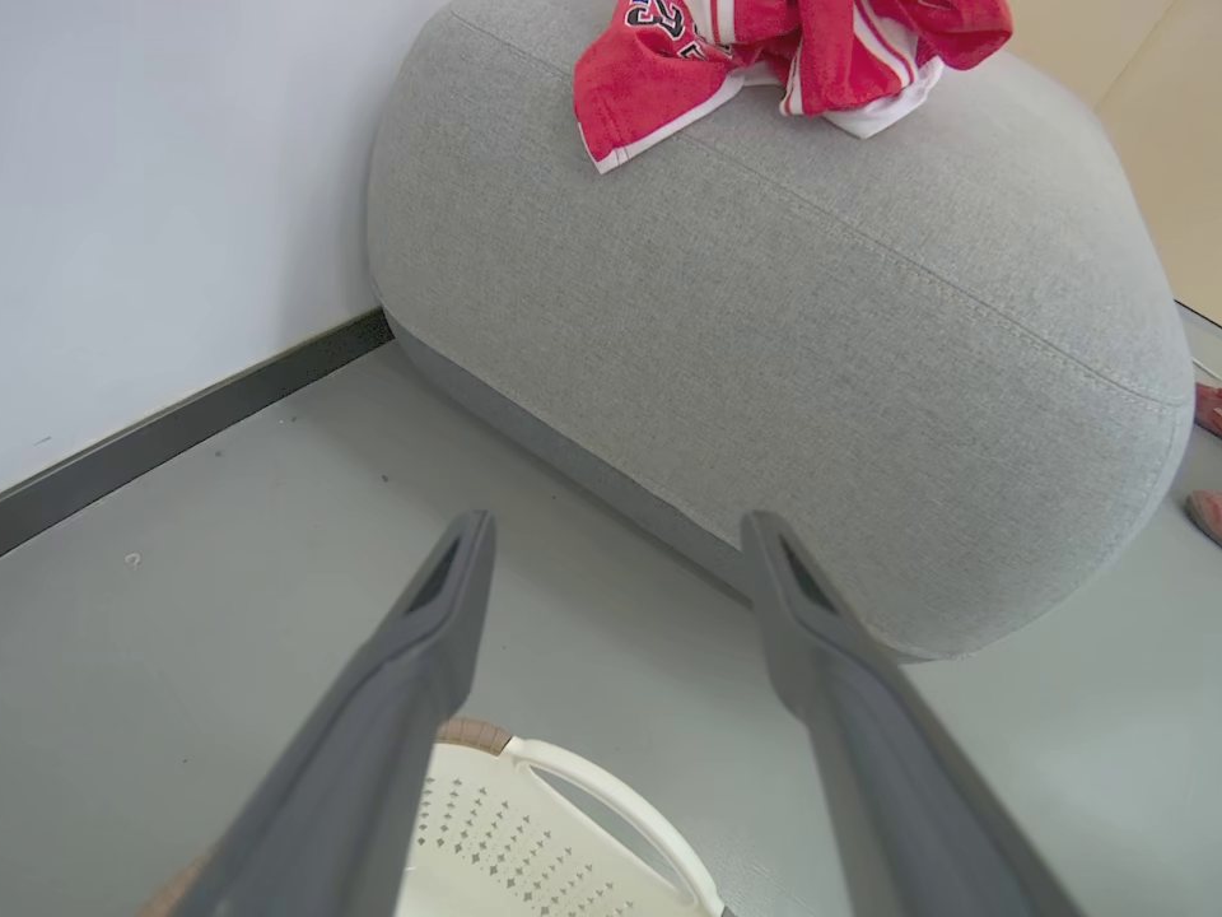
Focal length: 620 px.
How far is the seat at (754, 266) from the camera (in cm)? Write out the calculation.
Physical span ≈ 51.6 cm
Opposite edges: (385, 103), (1181, 456)
Span in pixels = √((1181 − 385)² + (456 − 103)²) = 871 px
Depth = focal length × physical span / span in pixels = 620 × 51.6 / 871 = 36.7 cm
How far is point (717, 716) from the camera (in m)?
0.47
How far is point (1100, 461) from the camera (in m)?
0.31
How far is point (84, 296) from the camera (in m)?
0.35
